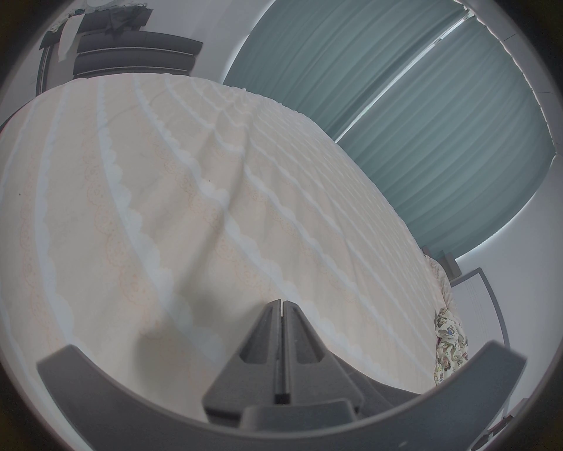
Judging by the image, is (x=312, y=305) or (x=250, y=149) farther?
(x=250, y=149)

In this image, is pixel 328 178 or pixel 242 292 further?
pixel 328 178

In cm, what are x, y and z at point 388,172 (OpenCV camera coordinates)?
(96.1, -47.4, 113.8)

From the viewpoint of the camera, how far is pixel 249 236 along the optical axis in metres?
0.143

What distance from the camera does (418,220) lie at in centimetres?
117.0

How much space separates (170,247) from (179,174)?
0.078 m

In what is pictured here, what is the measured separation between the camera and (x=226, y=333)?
0.088m

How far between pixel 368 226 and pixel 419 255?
0.756 m

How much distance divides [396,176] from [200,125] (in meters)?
1.509

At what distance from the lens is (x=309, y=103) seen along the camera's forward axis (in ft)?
3.822

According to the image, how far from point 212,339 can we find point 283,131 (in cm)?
47.3

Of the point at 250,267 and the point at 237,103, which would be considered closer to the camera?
the point at 250,267

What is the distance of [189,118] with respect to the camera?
19.3 centimetres

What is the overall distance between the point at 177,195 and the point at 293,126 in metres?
0.540

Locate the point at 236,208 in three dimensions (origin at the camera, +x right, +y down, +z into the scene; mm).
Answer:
(-46, -18, 152)

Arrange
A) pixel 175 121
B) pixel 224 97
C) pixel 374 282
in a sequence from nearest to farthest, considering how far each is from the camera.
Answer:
pixel 175 121 < pixel 374 282 < pixel 224 97

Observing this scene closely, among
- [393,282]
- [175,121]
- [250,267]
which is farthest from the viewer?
[393,282]

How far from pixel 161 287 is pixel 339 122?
1.547 m

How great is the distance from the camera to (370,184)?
803mm

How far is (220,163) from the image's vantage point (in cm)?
17.2

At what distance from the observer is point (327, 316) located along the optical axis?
143 mm

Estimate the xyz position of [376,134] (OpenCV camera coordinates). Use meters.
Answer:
(0.815, -0.779, 1.043)

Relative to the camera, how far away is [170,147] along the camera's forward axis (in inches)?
5.58
